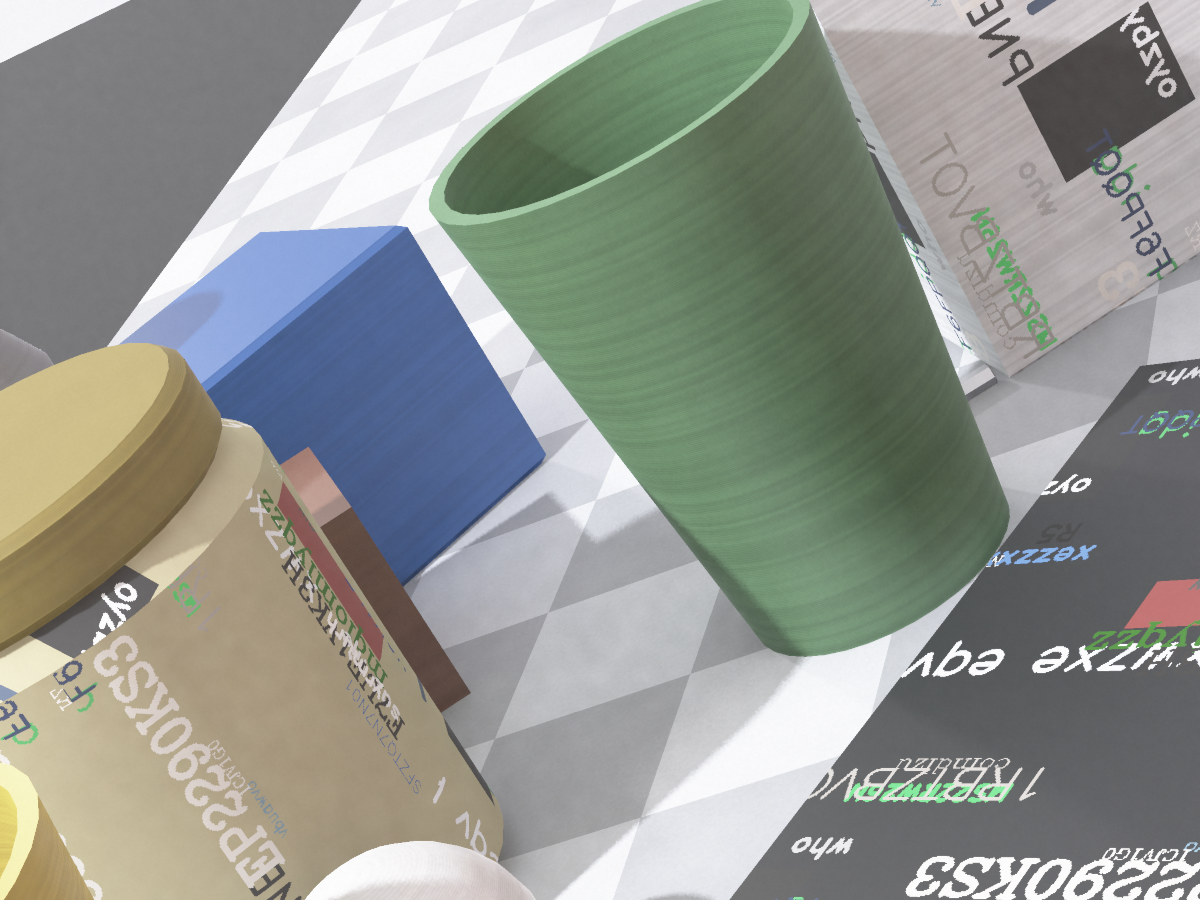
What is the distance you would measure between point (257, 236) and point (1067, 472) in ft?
0.78

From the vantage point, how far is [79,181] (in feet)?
14.79

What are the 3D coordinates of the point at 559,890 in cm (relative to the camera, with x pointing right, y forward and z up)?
(-0.7, 50.4, -7.3)

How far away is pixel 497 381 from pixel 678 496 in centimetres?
14.7

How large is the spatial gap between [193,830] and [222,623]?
3.2 centimetres

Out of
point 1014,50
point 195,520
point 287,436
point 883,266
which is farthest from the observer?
point 287,436

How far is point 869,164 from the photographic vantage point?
0.51 meters

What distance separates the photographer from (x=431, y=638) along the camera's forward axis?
1.904ft

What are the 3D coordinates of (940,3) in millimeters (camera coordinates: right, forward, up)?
(62, 557, 81)

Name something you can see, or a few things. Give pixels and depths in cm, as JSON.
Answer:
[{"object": "cup", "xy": [738, 317], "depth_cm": 48.9}]

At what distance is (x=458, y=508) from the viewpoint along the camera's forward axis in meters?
0.65

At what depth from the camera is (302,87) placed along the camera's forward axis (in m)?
1.07

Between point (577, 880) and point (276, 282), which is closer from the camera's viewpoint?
point (577, 880)

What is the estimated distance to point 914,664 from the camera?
48.9 cm

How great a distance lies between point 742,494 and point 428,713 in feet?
0.21

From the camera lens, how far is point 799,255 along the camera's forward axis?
0.49m

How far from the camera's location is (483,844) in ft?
1.67

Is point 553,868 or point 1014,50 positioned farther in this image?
point 1014,50
